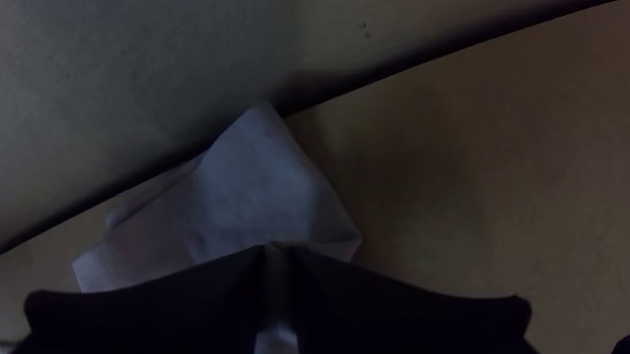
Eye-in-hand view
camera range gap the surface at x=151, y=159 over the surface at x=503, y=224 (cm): 7.3
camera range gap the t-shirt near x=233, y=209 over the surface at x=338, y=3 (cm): 2.1
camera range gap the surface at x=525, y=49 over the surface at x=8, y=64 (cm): 4.1
